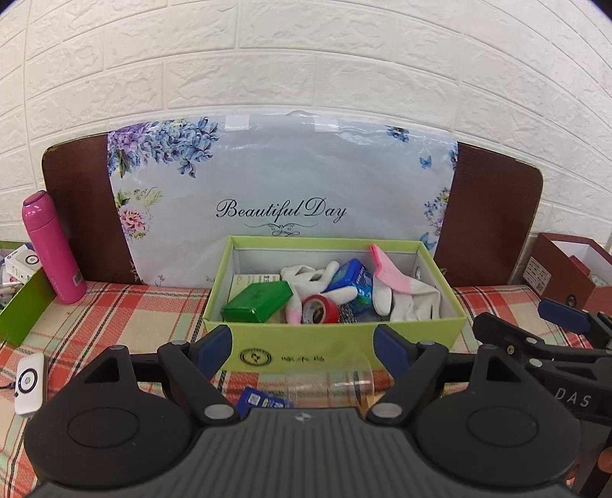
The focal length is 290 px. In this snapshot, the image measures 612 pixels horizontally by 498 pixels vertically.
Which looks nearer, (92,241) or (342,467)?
(342,467)

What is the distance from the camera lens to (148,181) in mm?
332

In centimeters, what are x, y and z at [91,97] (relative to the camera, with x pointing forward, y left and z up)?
(27.5, 30.6, 23.4)

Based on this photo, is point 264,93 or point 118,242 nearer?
point 264,93

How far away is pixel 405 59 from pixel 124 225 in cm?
45.6

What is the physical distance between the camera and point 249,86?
301 mm

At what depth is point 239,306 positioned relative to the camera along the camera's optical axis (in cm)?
29.3

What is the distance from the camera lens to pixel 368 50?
27.8cm

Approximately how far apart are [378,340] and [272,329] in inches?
5.76

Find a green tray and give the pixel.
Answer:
(23,310)

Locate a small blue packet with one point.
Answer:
(264,400)

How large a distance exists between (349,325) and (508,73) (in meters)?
0.440

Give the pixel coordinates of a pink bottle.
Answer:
[50,249]

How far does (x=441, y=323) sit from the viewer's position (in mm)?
267

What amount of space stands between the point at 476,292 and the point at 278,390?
37.5cm

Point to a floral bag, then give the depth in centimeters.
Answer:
(283, 184), 35.1 centimeters

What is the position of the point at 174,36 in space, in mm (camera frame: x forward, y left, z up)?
(251, 162, 282)

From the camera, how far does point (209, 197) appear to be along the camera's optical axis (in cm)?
35.4

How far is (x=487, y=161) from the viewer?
1.113 ft

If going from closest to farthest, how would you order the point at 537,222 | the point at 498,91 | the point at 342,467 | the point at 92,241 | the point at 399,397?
the point at 342,467
the point at 399,397
the point at 498,91
the point at 92,241
the point at 537,222

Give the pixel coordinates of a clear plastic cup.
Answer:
(329,387)

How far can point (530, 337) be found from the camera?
0.367 feet

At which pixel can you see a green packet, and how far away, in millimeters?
(257, 303), 292 millimeters
